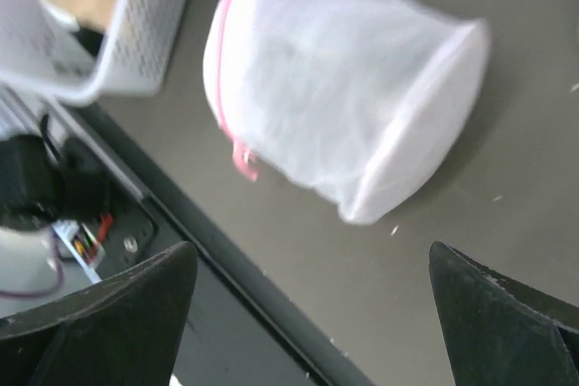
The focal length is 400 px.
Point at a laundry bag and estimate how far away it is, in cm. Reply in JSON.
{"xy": [340, 82], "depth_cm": 24.0}
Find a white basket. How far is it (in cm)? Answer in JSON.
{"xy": [43, 61], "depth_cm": 48.4}
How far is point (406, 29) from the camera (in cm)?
23.8
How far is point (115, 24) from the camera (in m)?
0.355
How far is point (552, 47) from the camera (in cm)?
31.7
